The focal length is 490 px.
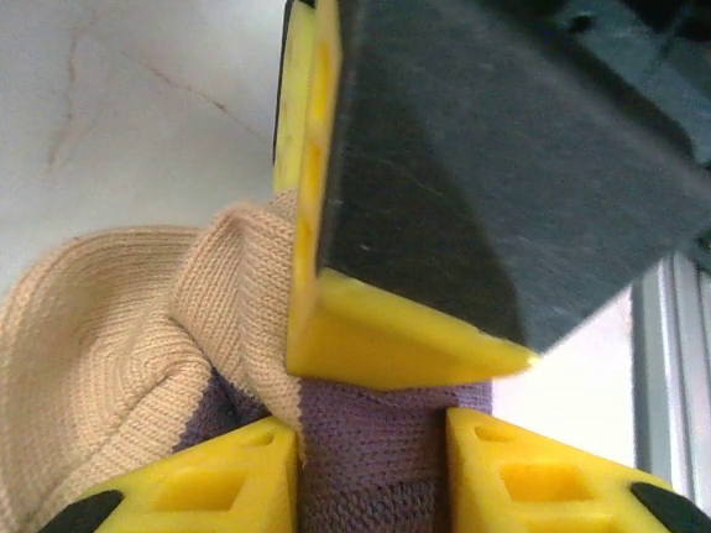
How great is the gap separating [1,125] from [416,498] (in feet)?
0.350

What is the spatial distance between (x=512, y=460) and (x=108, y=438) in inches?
2.71

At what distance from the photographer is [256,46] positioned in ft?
0.465

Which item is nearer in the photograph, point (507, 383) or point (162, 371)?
point (162, 371)

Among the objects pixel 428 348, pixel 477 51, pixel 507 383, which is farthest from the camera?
pixel 507 383

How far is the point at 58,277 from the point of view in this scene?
0.290ft

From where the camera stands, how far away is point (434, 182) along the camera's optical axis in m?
0.049

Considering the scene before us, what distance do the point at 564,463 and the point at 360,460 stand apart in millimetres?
30

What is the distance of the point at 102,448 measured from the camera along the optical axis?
86 mm

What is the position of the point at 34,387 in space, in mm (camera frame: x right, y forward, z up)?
(-56, 85, -21)

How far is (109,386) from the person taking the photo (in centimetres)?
9.1

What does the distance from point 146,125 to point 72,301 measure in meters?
0.048

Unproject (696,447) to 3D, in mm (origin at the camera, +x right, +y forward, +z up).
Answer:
(157, 220, -83)

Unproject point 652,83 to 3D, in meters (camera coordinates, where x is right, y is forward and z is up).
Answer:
(0.039, 0.061, 0.024)

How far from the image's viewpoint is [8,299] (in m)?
0.085

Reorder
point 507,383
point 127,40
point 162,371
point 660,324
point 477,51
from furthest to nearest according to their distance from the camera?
1. point 660,324
2. point 507,383
3. point 127,40
4. point 162,371
5. point 477,51

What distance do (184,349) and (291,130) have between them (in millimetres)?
48

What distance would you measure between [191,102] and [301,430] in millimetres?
90

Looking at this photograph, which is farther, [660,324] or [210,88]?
[660,324]

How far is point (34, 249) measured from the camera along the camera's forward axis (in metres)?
0.096

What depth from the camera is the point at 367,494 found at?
0.073m

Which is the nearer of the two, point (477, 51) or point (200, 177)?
point (477, 51)

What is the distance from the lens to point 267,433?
0.269 ft
